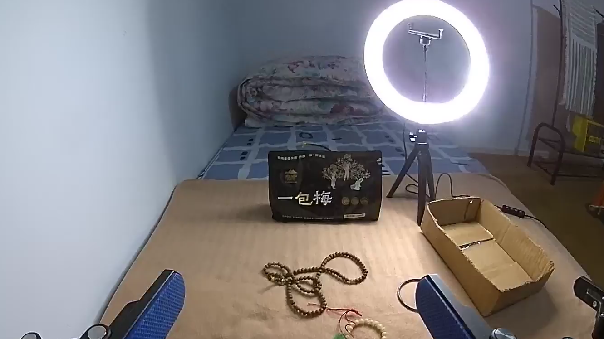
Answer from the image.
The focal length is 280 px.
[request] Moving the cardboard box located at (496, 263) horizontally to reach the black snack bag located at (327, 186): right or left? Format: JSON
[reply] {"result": "left"}
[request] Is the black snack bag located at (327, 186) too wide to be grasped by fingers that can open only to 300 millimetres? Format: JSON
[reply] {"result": false}
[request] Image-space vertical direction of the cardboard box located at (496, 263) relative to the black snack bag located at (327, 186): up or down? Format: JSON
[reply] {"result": "down"}
